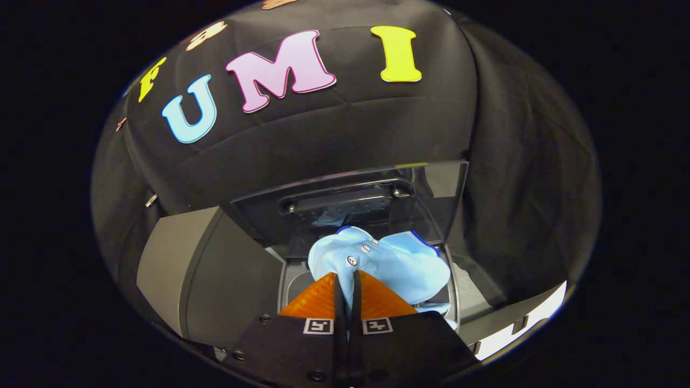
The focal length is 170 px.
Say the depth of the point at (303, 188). Approximately 242 mm
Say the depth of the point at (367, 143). Approximately 676 mm
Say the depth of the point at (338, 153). Approximately 704 mm
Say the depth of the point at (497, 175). Approximately 519 mm
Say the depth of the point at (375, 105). Approximately 564 mm
